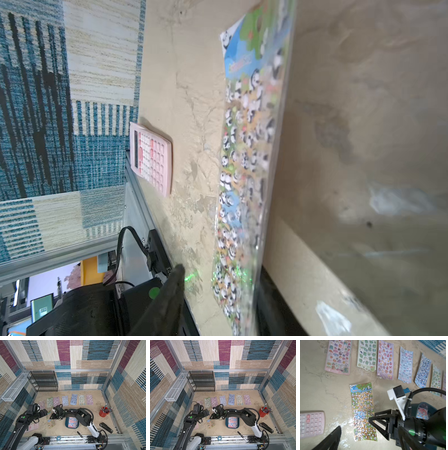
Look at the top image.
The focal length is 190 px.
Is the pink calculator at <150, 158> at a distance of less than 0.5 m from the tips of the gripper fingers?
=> Yes
